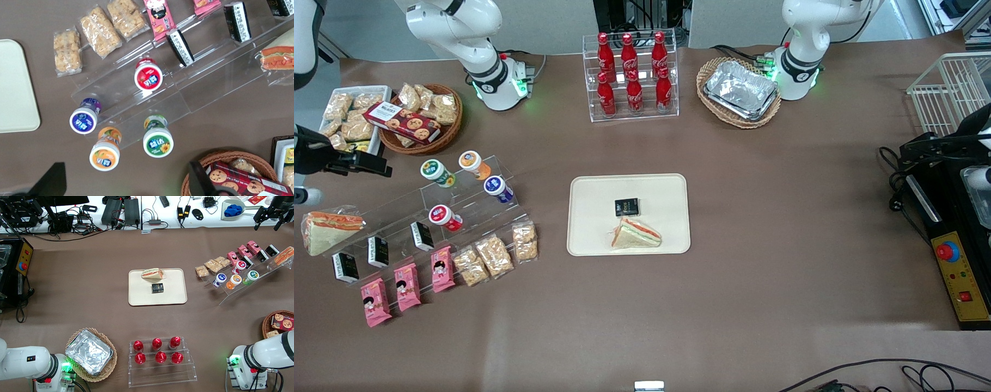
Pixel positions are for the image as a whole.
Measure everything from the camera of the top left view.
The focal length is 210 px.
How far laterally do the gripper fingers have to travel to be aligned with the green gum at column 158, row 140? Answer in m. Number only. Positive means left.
-0.037

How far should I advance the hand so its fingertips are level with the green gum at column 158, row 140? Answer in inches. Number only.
8.5

